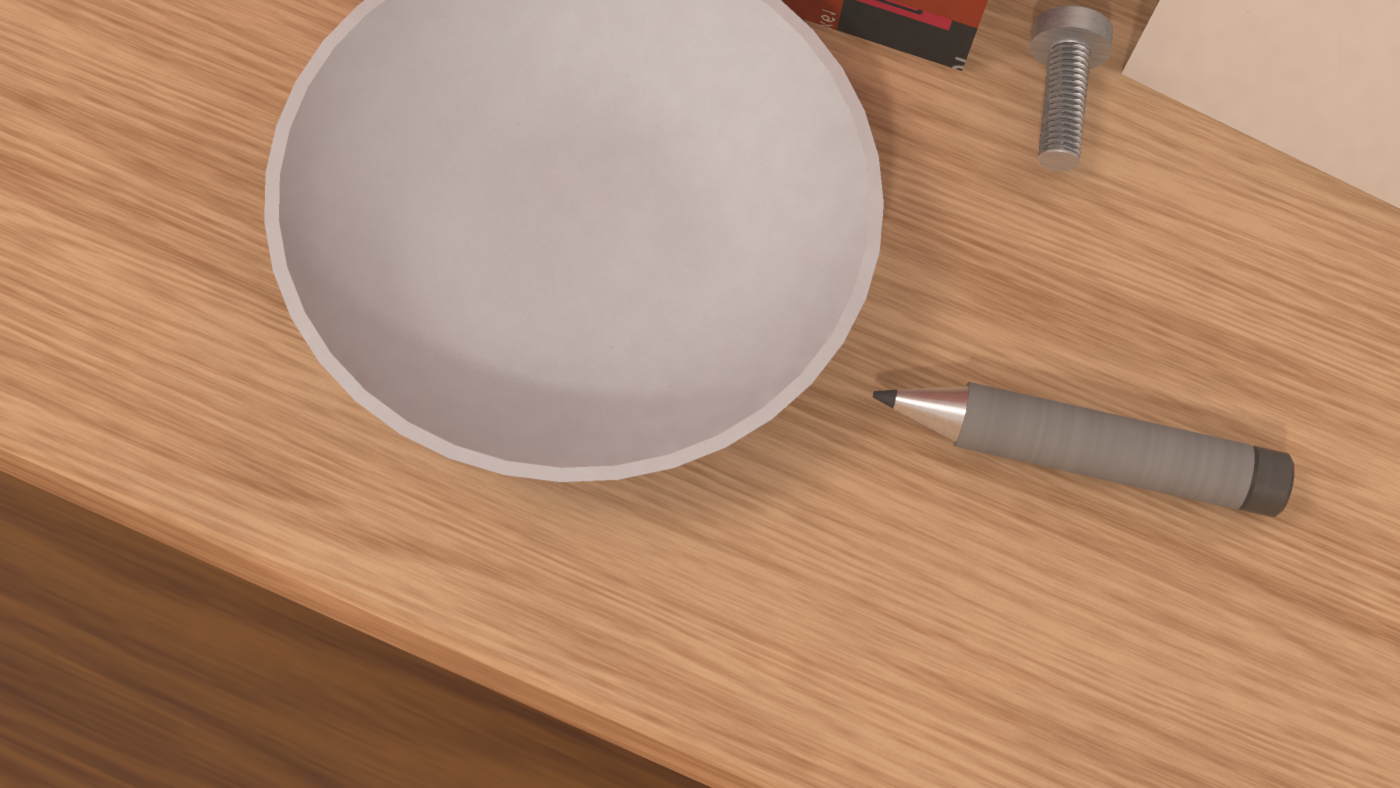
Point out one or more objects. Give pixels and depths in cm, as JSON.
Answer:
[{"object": "marker", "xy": [1102, 445], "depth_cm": 39.5}, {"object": "bolt", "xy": [1067, 77], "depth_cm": 42.8}]

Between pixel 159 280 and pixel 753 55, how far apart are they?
0.143 m

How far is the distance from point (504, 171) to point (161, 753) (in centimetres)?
70.2

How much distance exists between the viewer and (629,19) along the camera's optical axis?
0.423 meters

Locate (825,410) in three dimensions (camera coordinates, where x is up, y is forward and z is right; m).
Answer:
(-0.004, 0.409, 0.028)

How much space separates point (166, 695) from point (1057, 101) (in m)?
0.761

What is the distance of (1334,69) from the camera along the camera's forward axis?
15.94 inches

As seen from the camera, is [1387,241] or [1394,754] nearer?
[1394,754]

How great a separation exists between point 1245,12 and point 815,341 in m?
0.122

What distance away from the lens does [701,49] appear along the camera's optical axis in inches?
16.60

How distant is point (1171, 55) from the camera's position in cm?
42.9

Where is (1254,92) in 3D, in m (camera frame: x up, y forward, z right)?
(0.070, 0.425, 0.129)

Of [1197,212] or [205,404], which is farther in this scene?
[1197,212]

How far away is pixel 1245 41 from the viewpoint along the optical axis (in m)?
0.412

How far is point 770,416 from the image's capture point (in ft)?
1.225

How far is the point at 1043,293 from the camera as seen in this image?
1.387ft

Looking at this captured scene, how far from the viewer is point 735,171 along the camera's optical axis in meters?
0.422
